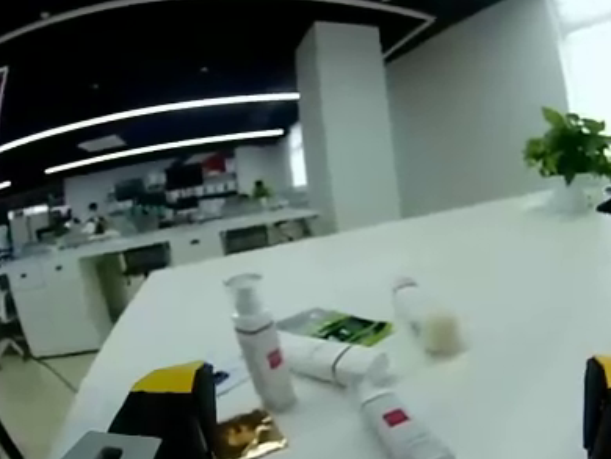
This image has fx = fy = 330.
- depth reading for the spot at pixel column 154, row 365: 0.38 metres
- farther from lens, the spot at pixel column 412, row 431 or the spot at pixel column 514, row 149: the spot at pixel column 514, row 149
- the spot at pixel column 480, row 74 observed depth: 2.55 metres
- camera proximity the spot at pixel column 519, row 30 vs the spot at pixel column 436, row 251: the spot at pixel column 436, row 251
